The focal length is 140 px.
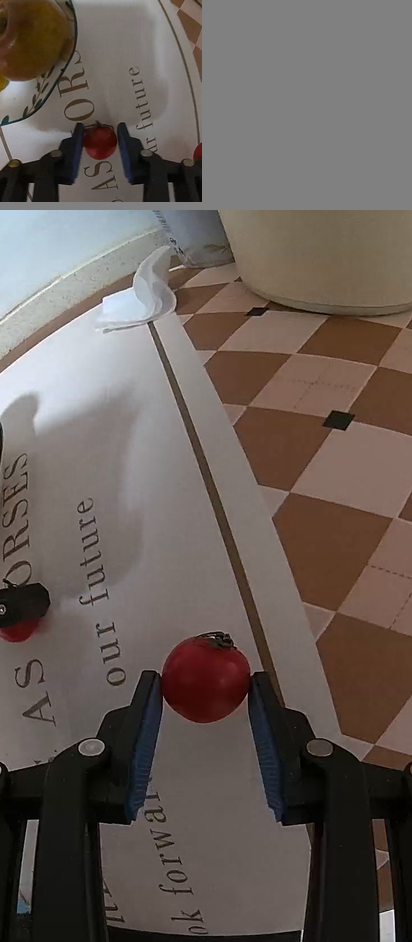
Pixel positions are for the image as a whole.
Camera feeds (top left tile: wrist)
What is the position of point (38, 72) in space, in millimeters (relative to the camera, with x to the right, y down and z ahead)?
(-42, -19, 86)

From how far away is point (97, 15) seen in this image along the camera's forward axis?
13.5cm

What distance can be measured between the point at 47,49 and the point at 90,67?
6.2cm

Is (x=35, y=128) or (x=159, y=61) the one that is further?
(x=159, y=61)

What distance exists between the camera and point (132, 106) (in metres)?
0.142

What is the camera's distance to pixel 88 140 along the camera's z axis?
11.9 cm

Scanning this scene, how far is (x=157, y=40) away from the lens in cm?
14.7

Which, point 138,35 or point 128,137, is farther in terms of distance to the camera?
point 138,35

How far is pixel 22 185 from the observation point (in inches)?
2.36

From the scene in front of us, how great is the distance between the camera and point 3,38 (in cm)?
5.8

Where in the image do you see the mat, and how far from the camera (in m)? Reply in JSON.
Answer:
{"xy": [121, 29], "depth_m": 0.140}

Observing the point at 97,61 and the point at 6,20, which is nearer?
the point at 6,20

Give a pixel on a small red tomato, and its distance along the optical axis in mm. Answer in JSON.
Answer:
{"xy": [100, 143], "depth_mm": 117}

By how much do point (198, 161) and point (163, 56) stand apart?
128 mm

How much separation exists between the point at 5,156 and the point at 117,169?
0.122m

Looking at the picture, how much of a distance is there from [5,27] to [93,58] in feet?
0.293

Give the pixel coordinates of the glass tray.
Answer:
(43, 99)

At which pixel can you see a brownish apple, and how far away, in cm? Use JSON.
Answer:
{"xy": [25, 36], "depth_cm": 6.2}

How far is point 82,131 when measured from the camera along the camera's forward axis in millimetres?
112

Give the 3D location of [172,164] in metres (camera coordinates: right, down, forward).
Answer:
(0.044, 0.041, 0.074)

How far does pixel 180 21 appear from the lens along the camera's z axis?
15.4 centimetres
